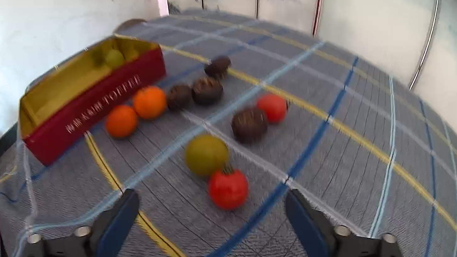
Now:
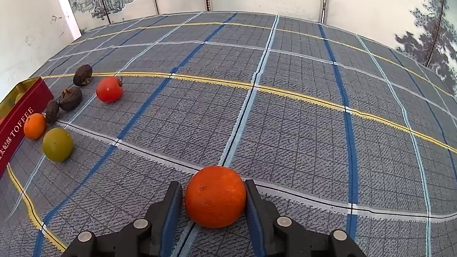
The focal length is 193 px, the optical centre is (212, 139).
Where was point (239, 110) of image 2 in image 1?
[383, 182]
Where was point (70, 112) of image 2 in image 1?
[202, 107]
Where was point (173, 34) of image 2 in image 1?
[308, 60]
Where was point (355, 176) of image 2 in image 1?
[426, 256]
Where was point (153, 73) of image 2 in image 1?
[309, 106]
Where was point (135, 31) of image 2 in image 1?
[259, 34]
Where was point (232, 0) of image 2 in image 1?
[340, 33]
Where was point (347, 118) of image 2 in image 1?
[432, 210]
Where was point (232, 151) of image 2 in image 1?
[378, 222]
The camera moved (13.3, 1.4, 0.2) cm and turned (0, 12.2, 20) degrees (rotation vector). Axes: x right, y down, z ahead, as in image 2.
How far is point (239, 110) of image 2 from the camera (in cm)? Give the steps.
Match in image 1: (383, 182)
Lens distortion: too large to triangulate
Estimated depth ≈ 17.9 cm
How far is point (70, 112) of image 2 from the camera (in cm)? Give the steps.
Match in image 1: (202, 107)
Lens distortion: too large to triangulate
Estimated depth ≈ 21.8 cm
